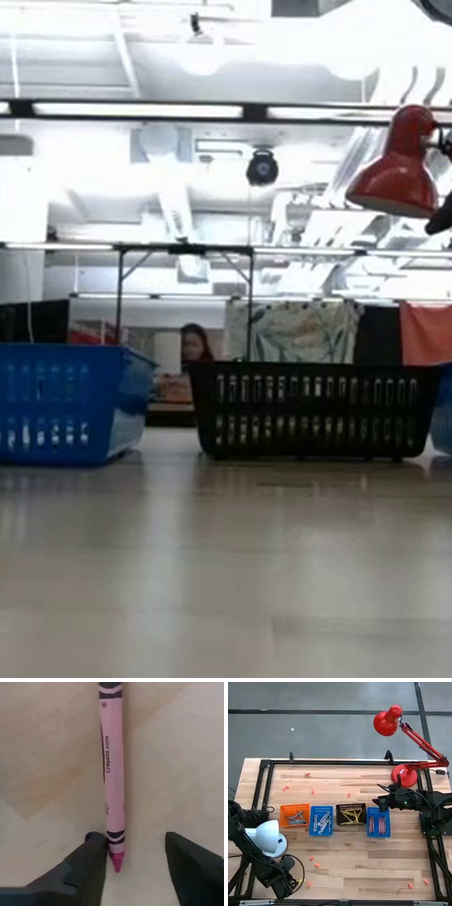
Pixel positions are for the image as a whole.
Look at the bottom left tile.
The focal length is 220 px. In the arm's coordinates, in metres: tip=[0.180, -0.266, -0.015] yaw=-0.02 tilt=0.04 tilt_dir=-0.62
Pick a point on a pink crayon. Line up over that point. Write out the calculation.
Pink crayon: pixel (112, 770)
Where the gripper would land: (139, 842)
Offset right in the image ≈ -0.013 m
Offset up in the image ≈ 0.038 m
Image right, in the arm's axes = (cos(yaw), sin(yaw)) = (cos(-0.02), sin(-0.02)) = (1.000, -0.020)
Image up, in the arm's axes = (-sin(yaw), cos(yaw)) = (0.020, 1.000)
Move = offset right * image right + offset up * image up = -0.013 * (1.000, -0.020) + 0.038 * (0.020, 1.000) = (-0.012, 0.038) m
New position = tip + move = (0.180, -0.266) + (-0.012, 0.038) = (0.168, -0.228) m
Length of the move = sqrt((-0.012)^2 + 0.038^2) = 0.040 m
Lined up before the move (within 0.02 m)? 0.040 >= 0.02, so no
